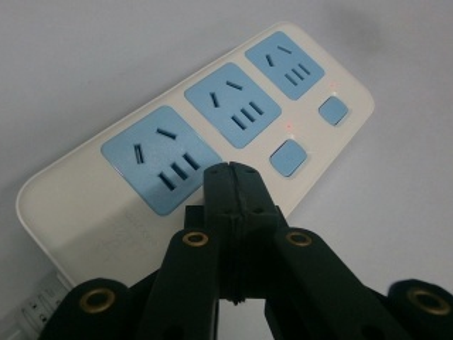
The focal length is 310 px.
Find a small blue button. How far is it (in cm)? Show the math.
Pixel: (288, 157)
Endpoints: (279, 148), (298, 167)
Span in pixels = sqrt((298 - 279)^2 + (167 - 148)^2) = 27 px
Physical span ≈ 1.1 cm
Distance = focal length * physical span / span in pixels = 310 * 1.1 / 27 = 12.6 cm
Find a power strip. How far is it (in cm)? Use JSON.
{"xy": [271, 109], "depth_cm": 13.9}
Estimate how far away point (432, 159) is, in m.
0.199
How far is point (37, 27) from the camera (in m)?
0.158
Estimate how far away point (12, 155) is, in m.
0.130
